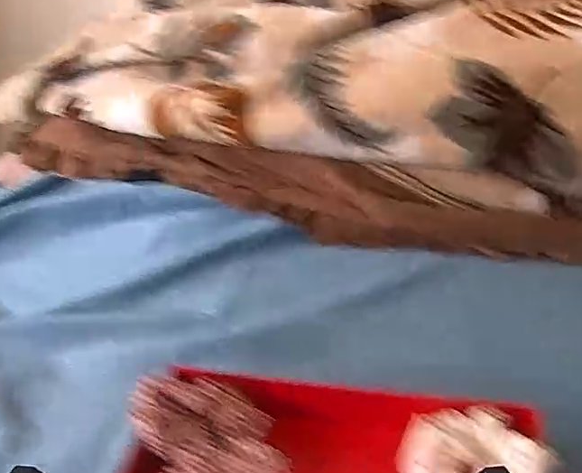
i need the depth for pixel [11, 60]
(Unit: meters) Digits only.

0.93

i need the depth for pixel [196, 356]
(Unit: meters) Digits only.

0.40

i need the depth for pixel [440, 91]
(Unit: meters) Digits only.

0.47

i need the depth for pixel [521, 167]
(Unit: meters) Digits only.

0.47

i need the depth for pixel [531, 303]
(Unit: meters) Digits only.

0.46

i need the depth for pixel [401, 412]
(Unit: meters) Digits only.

0.32

